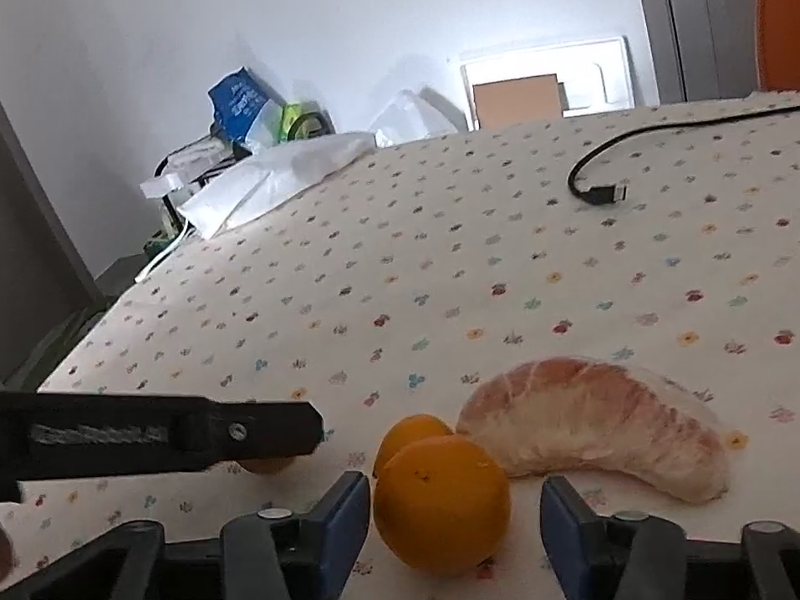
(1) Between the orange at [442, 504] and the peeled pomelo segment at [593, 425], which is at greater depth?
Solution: The peeled pomelo segment is further.
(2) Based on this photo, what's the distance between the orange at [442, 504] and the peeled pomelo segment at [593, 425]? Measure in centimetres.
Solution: My estimate is 5 centimetres.
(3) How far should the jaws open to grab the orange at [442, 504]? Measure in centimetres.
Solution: roughly 4 centimetres
